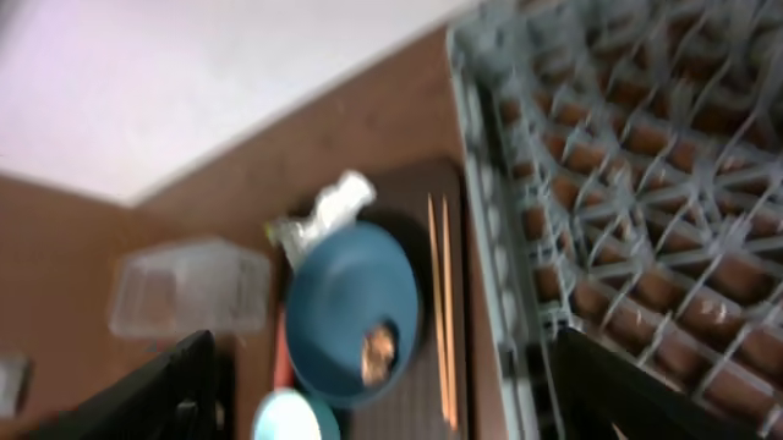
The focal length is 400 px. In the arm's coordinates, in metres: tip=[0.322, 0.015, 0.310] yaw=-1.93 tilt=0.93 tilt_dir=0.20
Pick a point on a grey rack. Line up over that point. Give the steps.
Grey rack: at (618, 93)
Spot straight below the gripper: (600, 355)
Gap right in the picture ≈ 0.051 m
Gap up in the picture ≈ 0.239 m
Picture right, in the arm's axes = (cos(yaw), sin(yaw)) = (cos(-1.93), sin(-1.93)) = (-0.352, -0.936)
Picture up, in the arm's axes = (-sin(yaw), cos(yaw)) = (0.936, -0.352)
Move = gap right * picture right + gap up * picture up = 0.051 * (-0.352, -0.936) + 0.239 * (0.936, -0.352) = (0.206, -0.132) m
Goal = tip + move = (0.322, 0.015) + (0.206, -0.132) = (0.528, -0.117) m
Length of the move = sqrt(0.206^2 + (-0.132)^2) = 0.245 m
Lined up before the move (within 0.02 m)? 0.245 >= 0.02, so no
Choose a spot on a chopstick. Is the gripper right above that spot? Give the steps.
Chopstick: at (433, 232)
Spot straight below the gripper: (600, 355)
Gap right in the picture ≈ -0.160 m
Gap up in the picture ≈ 0.135 m
Picture right, in the arm's axes = (cos(yaw), sin(yaw)) = (cos(-1.93), sin(-1.93)) = (-0.352, -0.936)
Picture up, in the arm's axes = (-sin(yaw), cos(yaw)) = (0.936, -0.352)
Move = gap right * picture right + gap up * picture up = -0.160 * (-0.352, -0.936) + 0.135 * (0.936, -0.352) = (0.183, 0.102) m
Goal = tip + move = (0.322, 0.015) + (0.183, 0.102) = (0.505, 0.117) m
Length of the move = sqrt(0.183^2 + 0.102^2) = 0.210 m
Lined up (within 0.02 m)? 0.210 >= 0.02, so no
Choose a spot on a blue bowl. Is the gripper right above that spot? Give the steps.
Blue bowl: at (351, 291)
Spot straight below the gripper: (600, 355)
Gap right in the picture ≈ -0.284 m
Gap up in the picture ≈ 0.075 m
Picture right, in the arm's axes = (cos(yaw), sin(yaw)) = (cos(-1.93), sin(-1.93)) = (-0.352, -0.936)
Picture up, in the arm's axes = (-sin(yaw), cos(yaw)) = (0.936, -0.352)
Move = gap right * picture right + gap up * picture up = -0.284 * (-0.352, -0.936) + 0.075 * (0.936, -0.352) = (0.170, 0.239) m
Goal = tip + move = (0.322, 0.015) + (0.170, 0.239) = (0.492, 0.254) m
Length of the move = sqrt(0.170^2 + 0.239^2) = 0.293 m
Lined up (within 0.02 m)? 0.293 >= 0.02, so no
